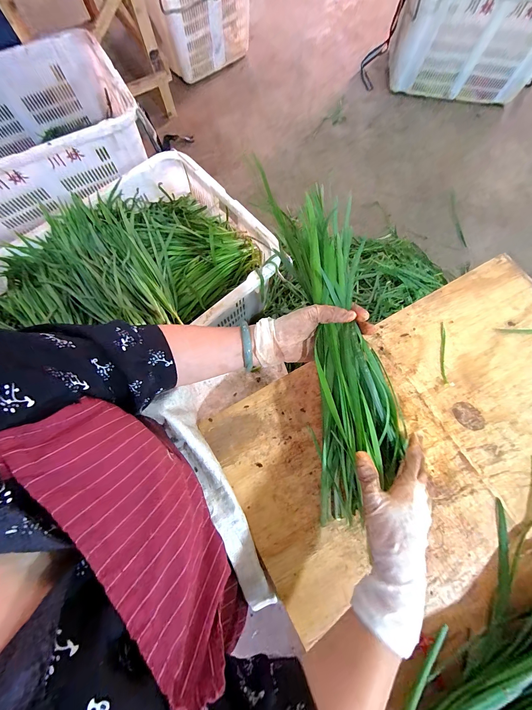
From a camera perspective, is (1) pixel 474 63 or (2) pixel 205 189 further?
(1) pixel 474 63

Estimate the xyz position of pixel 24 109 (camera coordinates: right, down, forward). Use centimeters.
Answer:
(-86.1, -87.4, 94.3)

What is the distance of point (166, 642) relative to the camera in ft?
0.558

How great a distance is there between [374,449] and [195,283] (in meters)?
0.540

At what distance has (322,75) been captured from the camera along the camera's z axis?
1.479m

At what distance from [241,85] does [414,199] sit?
3.551 ft

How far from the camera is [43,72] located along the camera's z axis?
2.955 feet

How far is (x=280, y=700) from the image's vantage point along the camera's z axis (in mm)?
226

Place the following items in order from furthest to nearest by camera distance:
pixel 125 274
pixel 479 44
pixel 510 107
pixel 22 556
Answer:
1. pixel 510 107
2. pixel 479 44
3. pixel 125 274
4. pixel 22 556

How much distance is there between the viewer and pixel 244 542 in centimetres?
32.7

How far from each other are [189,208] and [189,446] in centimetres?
73.1

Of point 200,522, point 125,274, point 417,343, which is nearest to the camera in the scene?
point 200,522

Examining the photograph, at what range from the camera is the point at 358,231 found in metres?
1.168

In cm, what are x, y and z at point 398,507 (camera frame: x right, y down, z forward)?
(13.4, 15.4, 26.8)

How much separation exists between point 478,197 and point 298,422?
1.493 metres

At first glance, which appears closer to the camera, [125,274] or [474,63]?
[125,274]

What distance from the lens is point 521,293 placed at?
0.453m

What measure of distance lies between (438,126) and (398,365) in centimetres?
161.9

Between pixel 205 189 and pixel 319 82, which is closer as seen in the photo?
pixel 205 189

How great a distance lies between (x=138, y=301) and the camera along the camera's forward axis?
57.1 centimetres

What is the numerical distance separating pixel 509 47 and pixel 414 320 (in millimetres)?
1748

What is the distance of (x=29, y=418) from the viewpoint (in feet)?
0.605

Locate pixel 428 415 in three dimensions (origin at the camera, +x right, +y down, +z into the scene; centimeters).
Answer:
(24.0, 8.9, 39.0)
